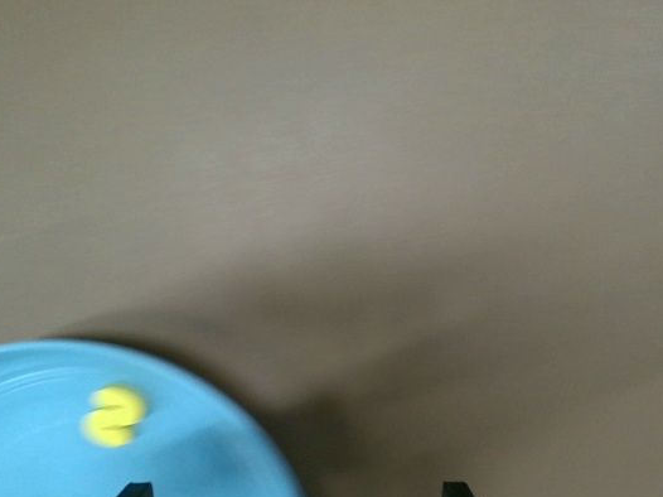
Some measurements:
To be in line with the blue plate @ (x=17, y=482), the fingertips should slide 125 mm left.
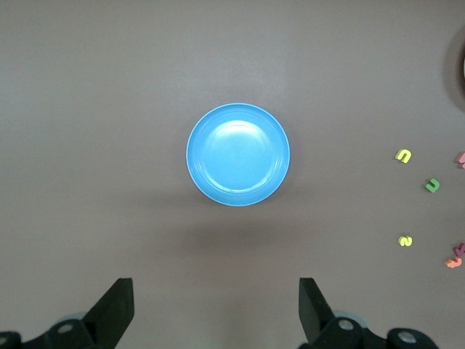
To be in line with the blue plate @ (x=237, y=154), the fingertips should slide 16 mm right.
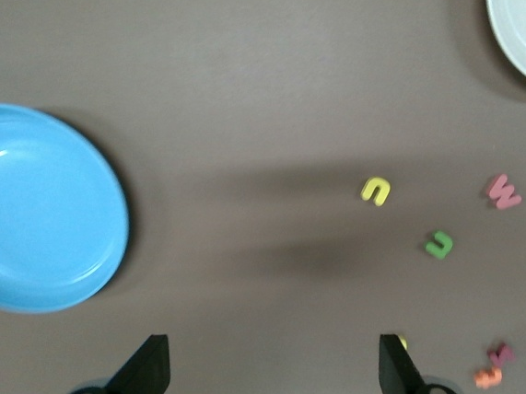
To be in line with the blue plate @ (x=64, y=214), the fingertips should slide 216 mm left.
